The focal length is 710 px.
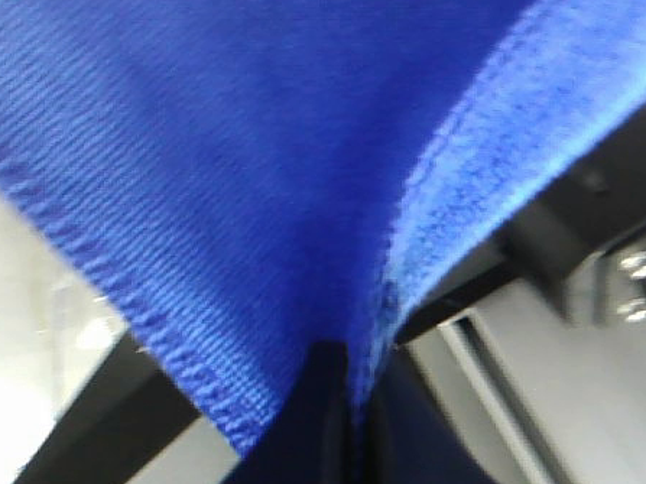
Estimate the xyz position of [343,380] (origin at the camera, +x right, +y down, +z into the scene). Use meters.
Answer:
(0.003, 0.020, 0.102)

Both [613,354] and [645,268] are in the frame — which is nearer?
[645,268]

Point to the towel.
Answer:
(249,109)

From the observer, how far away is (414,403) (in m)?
0.095

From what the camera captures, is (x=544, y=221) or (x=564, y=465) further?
(x=564, y=465)

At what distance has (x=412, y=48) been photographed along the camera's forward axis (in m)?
0.125

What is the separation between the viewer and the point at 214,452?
0.269 meters

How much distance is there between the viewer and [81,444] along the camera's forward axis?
0.852 ft

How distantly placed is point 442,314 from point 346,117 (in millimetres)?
227

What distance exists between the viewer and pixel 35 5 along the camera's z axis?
107 mm

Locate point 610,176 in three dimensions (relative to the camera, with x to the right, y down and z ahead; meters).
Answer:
(0.095, -0.021, 0.231)

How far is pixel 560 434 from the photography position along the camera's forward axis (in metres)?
0.317

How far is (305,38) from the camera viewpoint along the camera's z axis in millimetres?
124

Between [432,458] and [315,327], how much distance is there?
4.5cm

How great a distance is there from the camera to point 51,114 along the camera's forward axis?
10.7cm

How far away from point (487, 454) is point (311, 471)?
0.267 metres

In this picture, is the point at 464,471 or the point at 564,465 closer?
the point at 464,471
